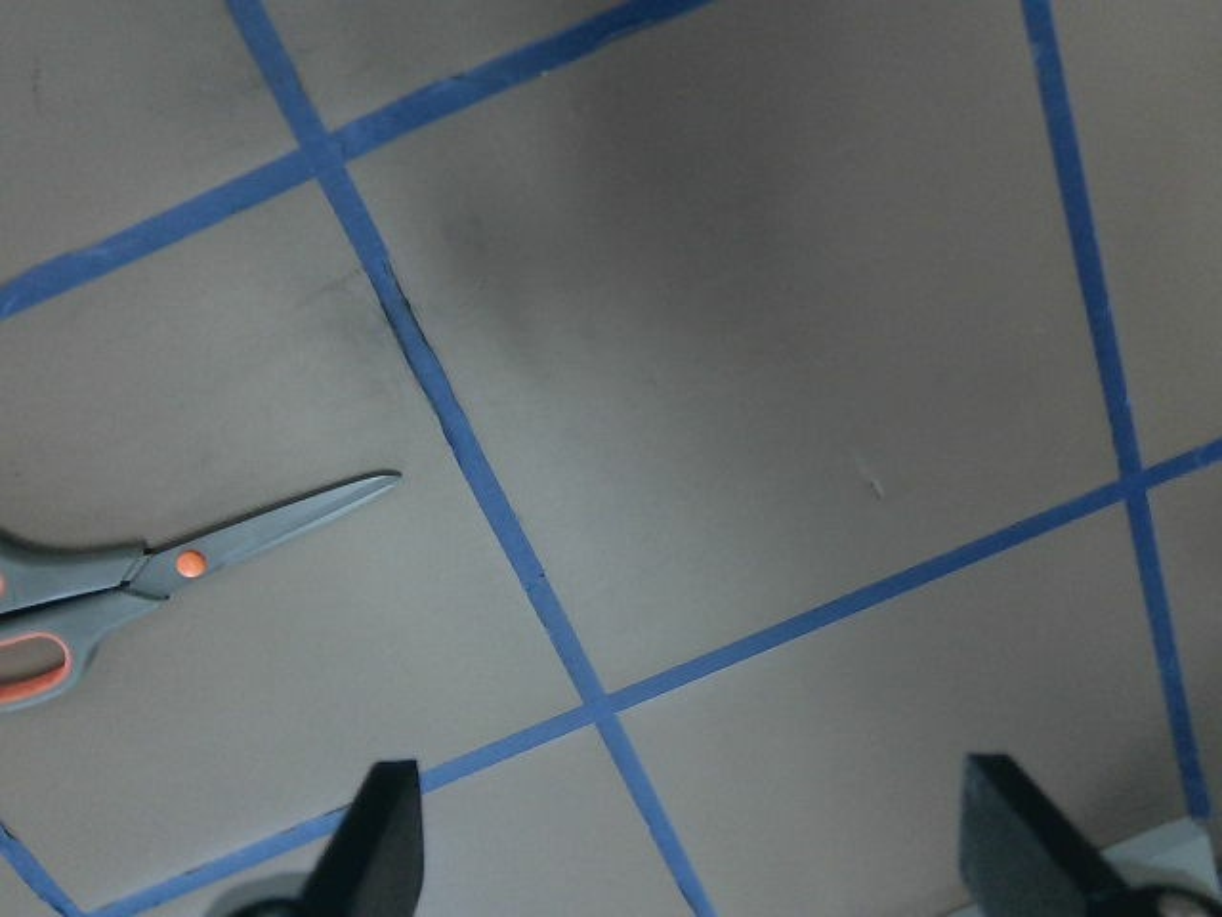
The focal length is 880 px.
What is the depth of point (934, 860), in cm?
42.2
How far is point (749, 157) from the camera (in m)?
0.304
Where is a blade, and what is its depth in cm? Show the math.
Pixel: (226, 545)
Edges: (131, 588), (377, 474)
Size in the image = √((377 - 131)² + (588 - 474)²) = 271 px
Actual size ≈ 9.9 cm
Depth = focal length × actual size / size in the image = 880 × 9.9 / 271 = 32.1 cm
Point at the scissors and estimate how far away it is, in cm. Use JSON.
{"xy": [65, 600], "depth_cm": 32.0}
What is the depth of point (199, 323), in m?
0.300
